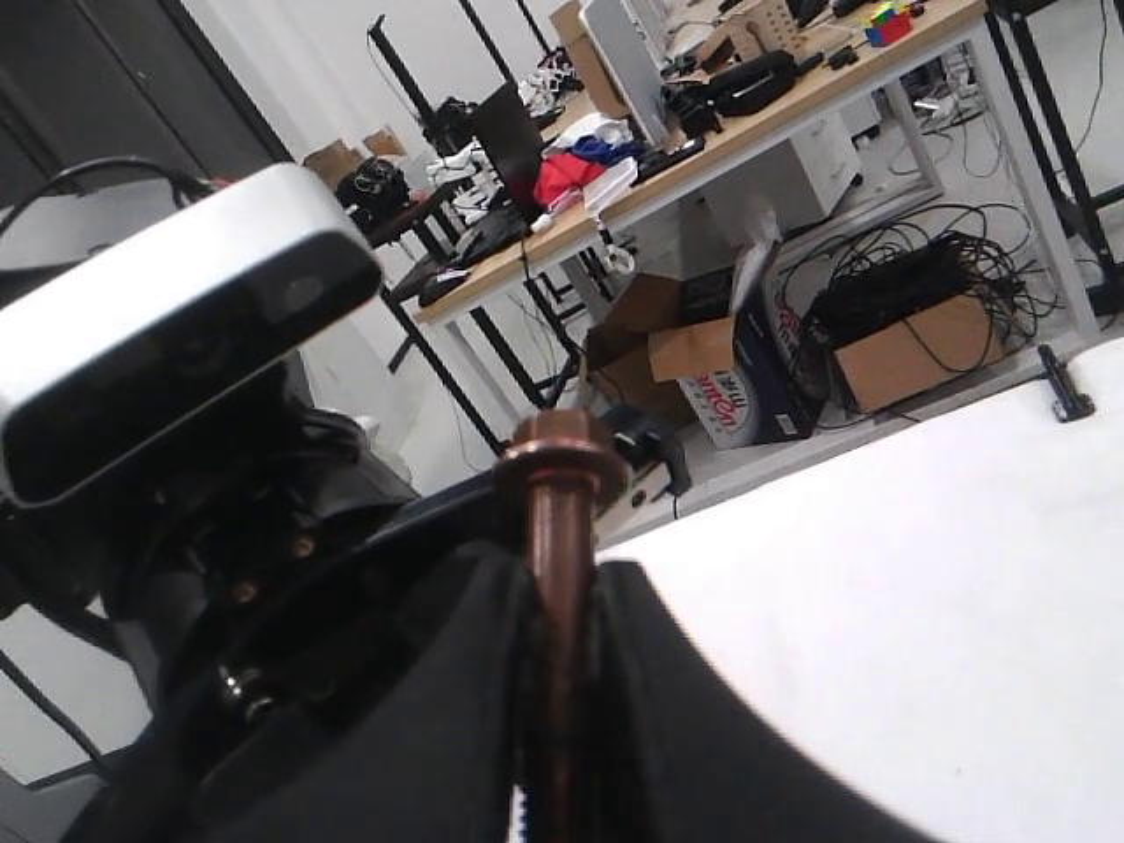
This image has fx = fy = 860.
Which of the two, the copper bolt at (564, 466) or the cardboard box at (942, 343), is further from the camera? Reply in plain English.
Comparing the cardboard box at (942, 343) and the copper bolt at (564, 466), the more distant object is the cardboard box.
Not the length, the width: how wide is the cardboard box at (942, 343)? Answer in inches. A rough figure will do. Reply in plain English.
The width across the cardboard box at (942, 343) works out to 6 in.
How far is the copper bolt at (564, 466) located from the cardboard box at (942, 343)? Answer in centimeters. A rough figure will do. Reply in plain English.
The distance separating the copper bolt at (564, 466) and the cardboard box at (942, 343) is roughly 189 cm.
